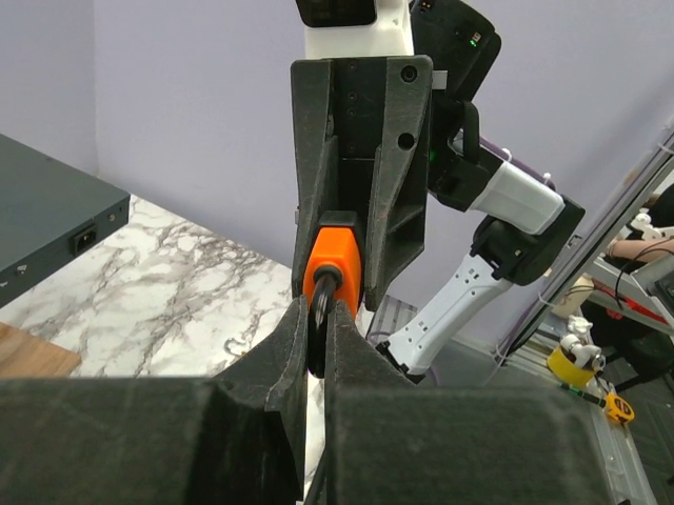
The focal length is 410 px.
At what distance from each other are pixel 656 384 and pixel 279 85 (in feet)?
9.121

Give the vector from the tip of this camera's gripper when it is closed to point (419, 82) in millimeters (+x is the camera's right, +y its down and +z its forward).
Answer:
(44, -102, 47)

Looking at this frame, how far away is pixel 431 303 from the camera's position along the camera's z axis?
59.5 centimetres

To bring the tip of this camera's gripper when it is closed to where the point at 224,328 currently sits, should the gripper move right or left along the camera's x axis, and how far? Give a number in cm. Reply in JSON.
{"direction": "left", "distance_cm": 20.3}

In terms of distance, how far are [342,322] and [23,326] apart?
2.337ft

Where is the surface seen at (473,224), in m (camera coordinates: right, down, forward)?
(0.264, -0.065, 0.816)

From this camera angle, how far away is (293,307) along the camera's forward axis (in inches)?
5.18

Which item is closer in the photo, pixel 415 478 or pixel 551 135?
pixel 415 478

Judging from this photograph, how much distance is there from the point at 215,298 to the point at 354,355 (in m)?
0.751

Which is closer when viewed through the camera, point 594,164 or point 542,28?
point 542,28

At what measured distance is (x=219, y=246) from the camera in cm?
92.1

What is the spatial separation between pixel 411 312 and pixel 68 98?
85.1 cm

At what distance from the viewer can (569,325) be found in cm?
108.2

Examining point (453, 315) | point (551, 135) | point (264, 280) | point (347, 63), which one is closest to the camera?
point (347, 63)

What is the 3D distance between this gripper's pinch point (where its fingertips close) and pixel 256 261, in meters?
0.795

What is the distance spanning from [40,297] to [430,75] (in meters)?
0.741

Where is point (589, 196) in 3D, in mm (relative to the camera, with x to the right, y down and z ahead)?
(440, -109, 722)

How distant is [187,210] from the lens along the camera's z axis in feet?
3.249

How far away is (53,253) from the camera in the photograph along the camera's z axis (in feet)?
1.243

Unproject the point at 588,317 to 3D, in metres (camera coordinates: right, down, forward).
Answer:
(0.872, 0.209, 1.435)

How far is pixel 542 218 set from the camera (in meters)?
0.470

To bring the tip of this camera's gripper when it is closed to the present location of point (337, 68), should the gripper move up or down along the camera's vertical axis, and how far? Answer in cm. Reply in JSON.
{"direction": "up", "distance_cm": 11.7}

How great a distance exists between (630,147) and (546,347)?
1.717 feet

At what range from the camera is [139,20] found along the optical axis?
777 millimetres

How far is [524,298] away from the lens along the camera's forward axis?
848mm

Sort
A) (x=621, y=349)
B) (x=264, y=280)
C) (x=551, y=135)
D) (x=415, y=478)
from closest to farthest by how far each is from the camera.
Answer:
(x=415, y=478), (x=551, y=135), (x=264, y=280), (x=621, y=349)
